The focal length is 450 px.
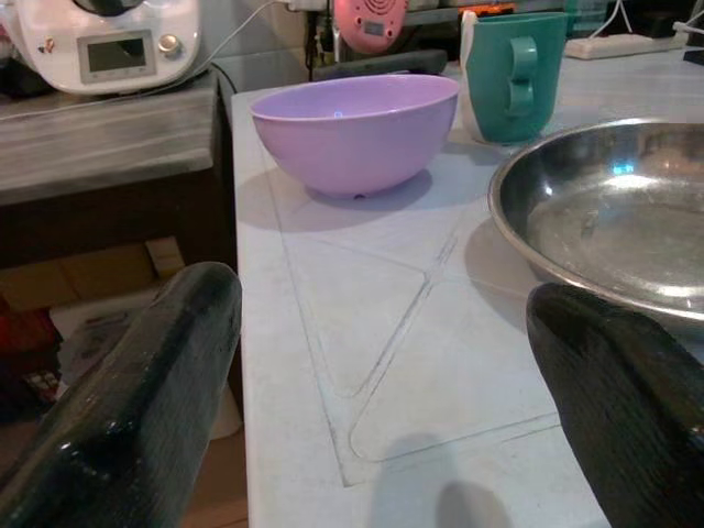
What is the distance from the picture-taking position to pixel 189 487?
2.88 inches

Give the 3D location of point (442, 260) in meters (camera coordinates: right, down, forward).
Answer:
(0.045, -0.002, 0.231)

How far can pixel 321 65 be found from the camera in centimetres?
80.4

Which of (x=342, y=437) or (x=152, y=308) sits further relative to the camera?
(x=342, y=437)

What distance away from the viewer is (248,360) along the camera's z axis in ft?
0.600

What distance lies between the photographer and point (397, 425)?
0.150 metres

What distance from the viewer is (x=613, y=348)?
7.1 centimetres

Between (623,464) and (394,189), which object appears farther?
(394,189)

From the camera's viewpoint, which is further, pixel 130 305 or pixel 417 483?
pixel 130 305

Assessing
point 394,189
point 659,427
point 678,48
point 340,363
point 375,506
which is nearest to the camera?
point 659,427

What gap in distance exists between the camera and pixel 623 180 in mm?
246

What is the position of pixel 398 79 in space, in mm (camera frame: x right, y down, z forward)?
(33, -142, 343)

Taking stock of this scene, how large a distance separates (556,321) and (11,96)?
105.7 cm

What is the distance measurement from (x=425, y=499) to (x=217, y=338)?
0.083 metres

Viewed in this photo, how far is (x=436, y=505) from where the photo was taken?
0.126 metres

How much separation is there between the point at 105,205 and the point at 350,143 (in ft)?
1.015

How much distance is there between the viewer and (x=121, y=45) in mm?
716

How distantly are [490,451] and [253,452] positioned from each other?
0.076m

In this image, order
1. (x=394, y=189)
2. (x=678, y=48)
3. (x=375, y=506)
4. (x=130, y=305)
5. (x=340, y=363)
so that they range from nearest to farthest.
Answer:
(x=375, y=506) < (x=340, y=363) < (x=394, y=189) < (x=678, y=48) < (x=130, y=305)

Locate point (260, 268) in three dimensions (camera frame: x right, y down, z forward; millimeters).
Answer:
(-52, 3, 243)

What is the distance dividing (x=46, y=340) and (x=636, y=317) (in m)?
1.114

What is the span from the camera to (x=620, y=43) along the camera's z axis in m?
0.677

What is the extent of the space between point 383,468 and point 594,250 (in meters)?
0.154
